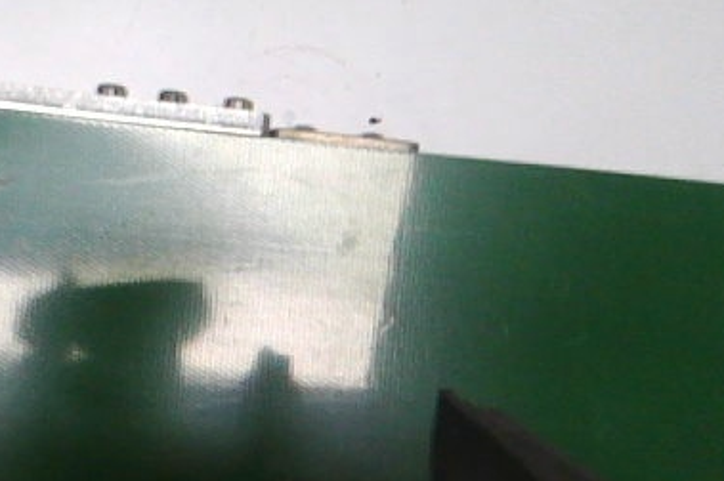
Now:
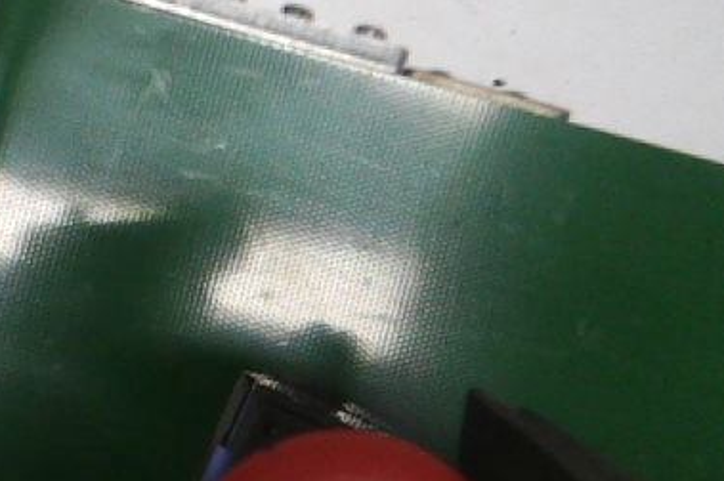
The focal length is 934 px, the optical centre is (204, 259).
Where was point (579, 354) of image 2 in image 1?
[464, 349]
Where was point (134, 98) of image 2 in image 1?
[46, 193]
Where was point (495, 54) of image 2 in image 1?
[367, 97]
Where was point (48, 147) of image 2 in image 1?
out of view
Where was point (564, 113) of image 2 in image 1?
[413, 145]
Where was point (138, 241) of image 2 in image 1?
[67, 316]
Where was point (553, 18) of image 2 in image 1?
[411, 57]
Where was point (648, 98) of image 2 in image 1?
[507, 113]
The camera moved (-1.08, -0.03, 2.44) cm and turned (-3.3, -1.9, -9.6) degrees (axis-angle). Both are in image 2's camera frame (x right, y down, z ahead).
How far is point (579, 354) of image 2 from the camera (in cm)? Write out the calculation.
In image 1: (464, 349)
Lens distortion: small
Corrected for the turn = (464, 349) rotated by (3.3, 1.9, 9.6) degrees = (482, 341)
Parallax in x = 482 - 579 = -97 px
Pixels from centre = 482 - 204 = 278 px
Depth = (focal length * move right - pixels from centre * move ahead) / parallax = (934 * (-1.08) - 278 * 2.44) / (-97) = (-1008.72 - 678.32) / (-97) = -1687.04 / (-97) = 17.4 cm
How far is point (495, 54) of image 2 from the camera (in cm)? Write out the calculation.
In image 1: (367, 97)
Lens distortion: small
Corrected for the turn = (367, 97) rotated by (3.3, 1.9, 9.6) degrees = (431, 73)
Parallax in x = 431 - 495 = -64 px
Pixels from centre = 431 - 204 = 227 px
Depth = (focal length * move right - pixels from centre * move ahead) / parallax = (934 * (-1.08) - 227 * 2.44) / (-64) = (-1008.72 - 553.88) / (-64) = -1562.6 / (-64) = 24.4 cm
